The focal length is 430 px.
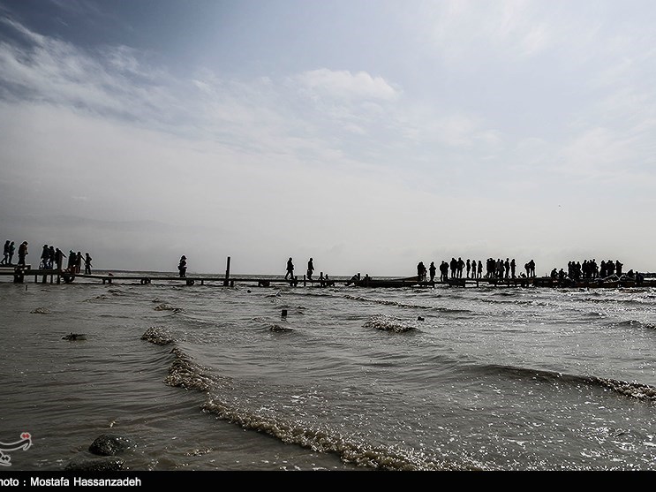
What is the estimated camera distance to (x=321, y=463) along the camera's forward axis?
3564mm

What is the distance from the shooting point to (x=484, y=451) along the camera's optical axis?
12.7 feet

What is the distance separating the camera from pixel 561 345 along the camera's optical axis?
32.1ft

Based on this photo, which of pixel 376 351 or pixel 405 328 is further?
pixel 405 328

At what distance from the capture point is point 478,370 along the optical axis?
7151mm

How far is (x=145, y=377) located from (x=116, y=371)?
639mm

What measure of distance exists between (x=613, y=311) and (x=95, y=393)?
66.8 ft

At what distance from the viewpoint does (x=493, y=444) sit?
402 cm

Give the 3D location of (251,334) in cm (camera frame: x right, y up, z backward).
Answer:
(-206, -237, -1145)

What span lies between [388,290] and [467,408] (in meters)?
40.0

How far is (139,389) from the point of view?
574cm

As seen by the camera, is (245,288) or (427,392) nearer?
(427,392)

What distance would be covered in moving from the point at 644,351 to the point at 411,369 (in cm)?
553

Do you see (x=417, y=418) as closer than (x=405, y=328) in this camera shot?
Yes

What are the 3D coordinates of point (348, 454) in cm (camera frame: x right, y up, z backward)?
(18, -182, -372)

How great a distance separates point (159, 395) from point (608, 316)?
54.3ft

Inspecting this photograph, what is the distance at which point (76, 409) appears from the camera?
4807 mm

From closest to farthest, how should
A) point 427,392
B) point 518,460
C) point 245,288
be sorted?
point 518,460, point 427,392, point 245,288

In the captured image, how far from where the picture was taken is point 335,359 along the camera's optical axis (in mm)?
8177

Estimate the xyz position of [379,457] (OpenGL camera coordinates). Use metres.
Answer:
(0.44, -1.81, -3.65)

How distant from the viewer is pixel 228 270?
4560 cm

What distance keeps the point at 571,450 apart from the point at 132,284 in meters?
42.6

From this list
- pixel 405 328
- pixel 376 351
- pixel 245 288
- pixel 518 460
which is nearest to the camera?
pixel 518 460
